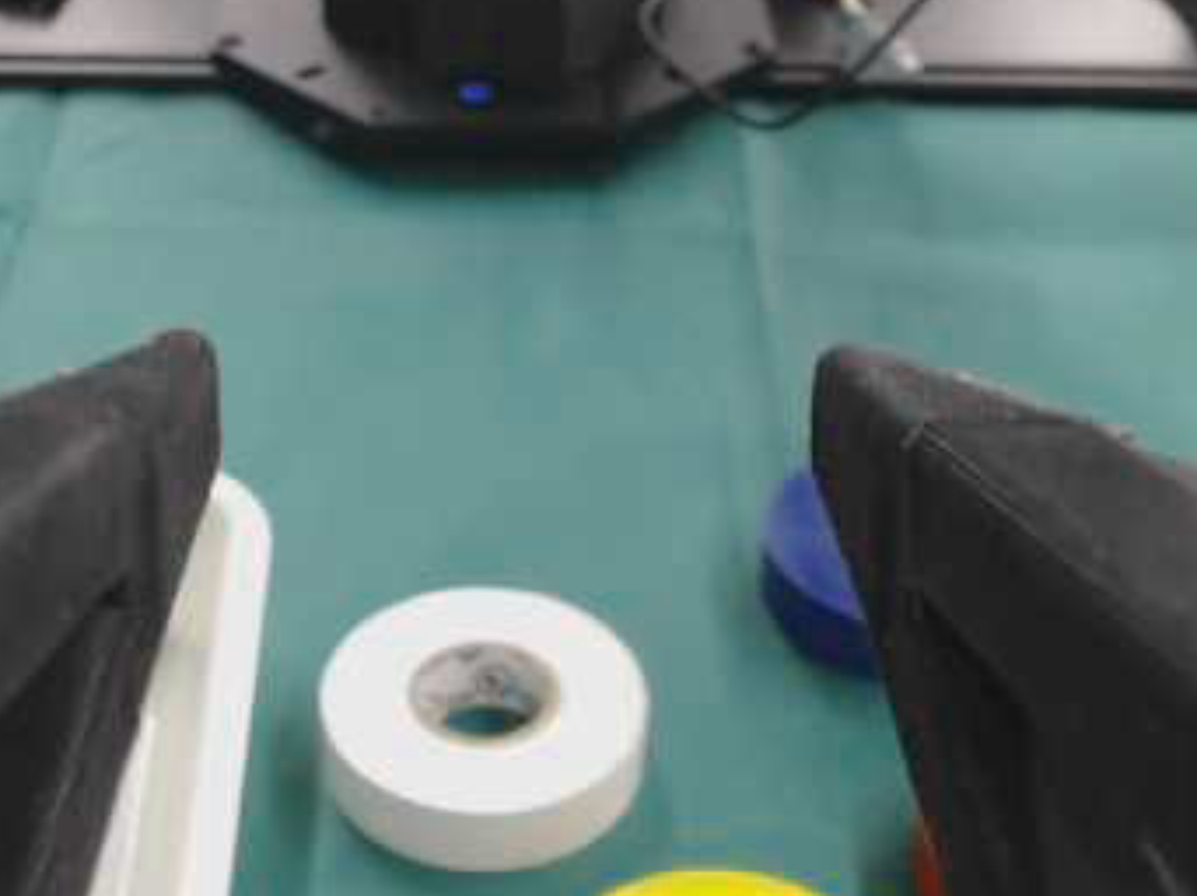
What does the white roll @ (516, 792) measure across (millimeters)? -> 74mm.
